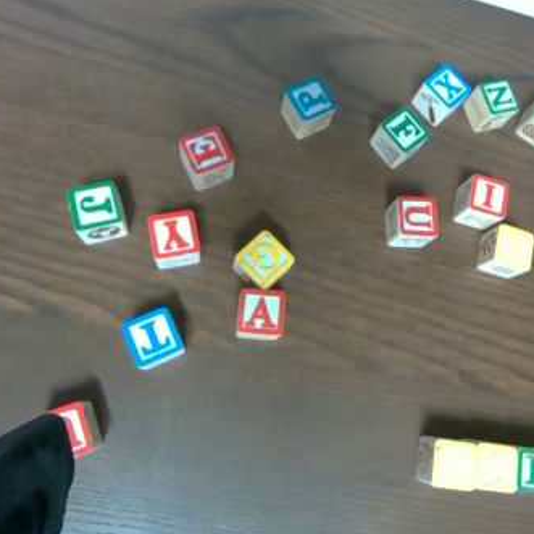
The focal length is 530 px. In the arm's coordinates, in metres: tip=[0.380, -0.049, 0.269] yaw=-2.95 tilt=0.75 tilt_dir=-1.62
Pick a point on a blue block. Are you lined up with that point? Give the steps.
Blue block: at (149, 331)
Going straight down, the gripper lands at: (227, 416)
Offset right in the image: about -0.053 m
Offset up in the image: about 0.051 m
Image right, in the arm's axes = (cos(yaw), sin(yaw)) = (cos(-2.95), sin(-2.95)) = (-0.982, -0.190)
Image up, in the arm's axes = (-sin(yaw), cos(yaw)) = (0.190, -0.982)
Move = offset right * image right + offset up * image up = -0.053 * (-0.982, -0.190) + 0.051 * (0.190, -0.982) = (0.062, -0.040) m
Goal = tip + move = (0.380, -0.049) + (0.062, -0.040) = (0.442, -0.089) m
Distance to move = sqrt(0.062^2 + (-0.040)^2) = 0.074 m
Lined up (within 0.02 m)? 0.074 >= 0.02, so no
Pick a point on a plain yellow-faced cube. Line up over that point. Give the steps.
Plain yellow-faced cube: at (497, 455)
Going straight down, the gripper lands at: (227, 416)
Offset right in the image: about 0.181 m
Offset up in the image: about -0.025 m
Image right, in the arm's axes = (cos(yaw), sin(yaw)) = (cos(-2.95), sin(-2.95)) = (-0.982, -0.190)
Image up, in the arm's axes = (-sin(yaw), cos(yaw)) = (0.190, -0.982)
Move = offset right * image right + offset up * image up = 0.181 * (-0.982, -0.190) + (-0.025) * (0.190, -0.982) = (-0.182, -0.010) m
Goal = tip + move = (0.380, -0.049) + (-0.182, -0.010) = (0.198, -0.059) m
Distance to move = sqrt((-0.182)^2 + (-0.010)^2) = 0.182 m
Lined up before moving (within 0.02 m)? 0.182 >= 0.02, so no
